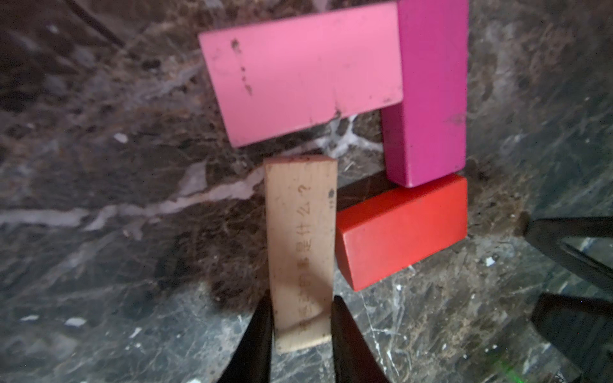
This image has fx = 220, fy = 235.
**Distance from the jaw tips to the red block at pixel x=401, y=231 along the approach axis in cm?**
1.0 cm

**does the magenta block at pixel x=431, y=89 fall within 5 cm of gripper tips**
nope

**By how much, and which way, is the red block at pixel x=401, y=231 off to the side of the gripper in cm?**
right by 4.2 cm

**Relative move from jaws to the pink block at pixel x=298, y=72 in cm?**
left by 0.1 cm, then up by 8.7 cm, then forward by 0.9 cm

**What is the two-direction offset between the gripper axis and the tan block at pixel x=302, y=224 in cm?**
right by 0.0 cm, then up by 4.2 cm

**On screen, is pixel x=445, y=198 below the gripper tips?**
nope

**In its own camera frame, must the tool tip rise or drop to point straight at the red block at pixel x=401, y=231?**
up

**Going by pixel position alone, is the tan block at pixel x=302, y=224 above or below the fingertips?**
above

